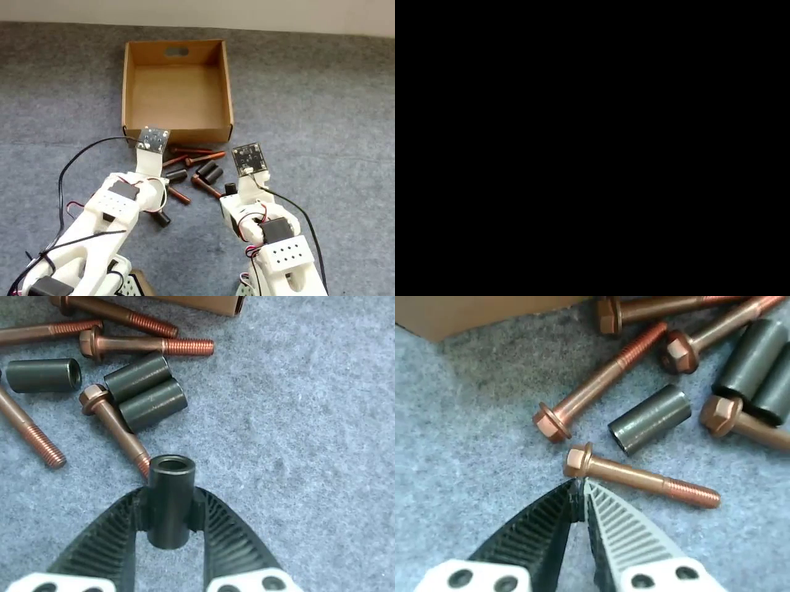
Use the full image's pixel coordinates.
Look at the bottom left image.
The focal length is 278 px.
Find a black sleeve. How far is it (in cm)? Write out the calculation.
Pixel: (170, 477)
Endpoints: (150, 501), (191, 502)
Size in pixels = √((191 − 150)² + (502 − 501)²) = 41 px
Physical size ≈ 1.6 cm
Distance from the camera = focal length × physical size / size in pixels = 278 × 1.6 / 41 = 10.8 cm
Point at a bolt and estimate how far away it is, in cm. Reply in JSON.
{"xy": [115, 422], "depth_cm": 14.8}
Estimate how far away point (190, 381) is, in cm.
16.4
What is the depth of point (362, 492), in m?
0.155
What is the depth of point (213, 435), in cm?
15.9
